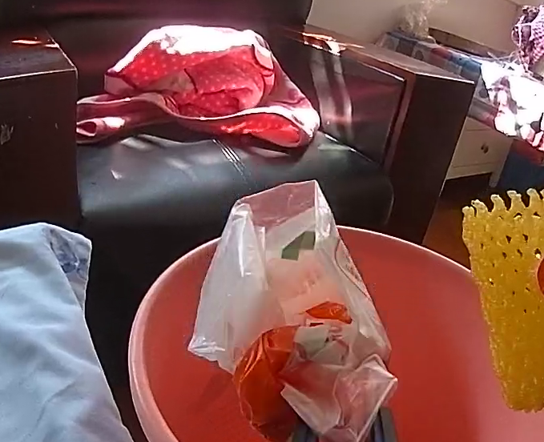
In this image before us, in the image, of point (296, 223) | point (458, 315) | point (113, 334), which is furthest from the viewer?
point (113, 334)

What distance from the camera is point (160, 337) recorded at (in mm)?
235

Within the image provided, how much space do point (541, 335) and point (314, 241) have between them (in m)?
0.087

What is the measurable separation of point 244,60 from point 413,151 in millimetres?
369

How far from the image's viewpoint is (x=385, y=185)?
2.884ft

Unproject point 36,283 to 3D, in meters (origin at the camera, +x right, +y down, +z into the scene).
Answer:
(-0.150, 0.033, 0.286)

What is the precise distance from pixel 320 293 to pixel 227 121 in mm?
773

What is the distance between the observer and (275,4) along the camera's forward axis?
3.841 feet

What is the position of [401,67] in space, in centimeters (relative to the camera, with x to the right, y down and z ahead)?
(22.0, -27.8, 82.9)

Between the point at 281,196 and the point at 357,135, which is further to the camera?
the point at 357,135

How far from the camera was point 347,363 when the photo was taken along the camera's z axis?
11.3cm

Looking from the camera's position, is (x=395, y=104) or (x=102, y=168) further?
(x=395, y=104)

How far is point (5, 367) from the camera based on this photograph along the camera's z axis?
0.230 m

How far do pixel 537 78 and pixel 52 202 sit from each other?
5.057ft

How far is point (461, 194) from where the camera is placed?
179.8cm

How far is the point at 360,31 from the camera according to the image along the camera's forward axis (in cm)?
168.3

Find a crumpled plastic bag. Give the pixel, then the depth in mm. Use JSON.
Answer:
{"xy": [295, 319], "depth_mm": 118}

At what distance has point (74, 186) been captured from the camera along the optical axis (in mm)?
597
